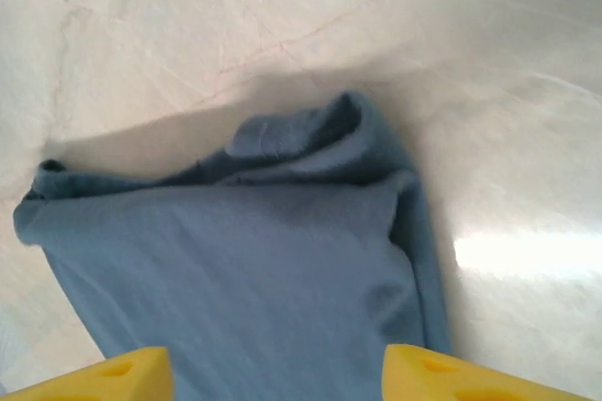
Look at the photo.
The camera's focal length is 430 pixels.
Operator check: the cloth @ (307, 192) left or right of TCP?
Right

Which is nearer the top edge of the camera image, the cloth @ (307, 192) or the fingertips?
The cloth @ (307, 192)

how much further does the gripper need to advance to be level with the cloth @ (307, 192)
2.5 in

